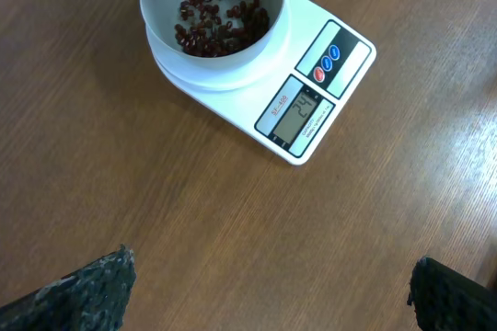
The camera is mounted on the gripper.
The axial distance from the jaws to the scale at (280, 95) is 22.7 cm.
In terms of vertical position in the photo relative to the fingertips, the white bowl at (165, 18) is further up.
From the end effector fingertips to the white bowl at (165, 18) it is 26.4 cm.
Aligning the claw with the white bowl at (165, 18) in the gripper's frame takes 10.2 cm to the left and 7.4 cm up.
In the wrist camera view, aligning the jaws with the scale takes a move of 0.3 cm to the right and 0.5 cm up.
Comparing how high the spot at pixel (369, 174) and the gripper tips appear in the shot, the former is higher.
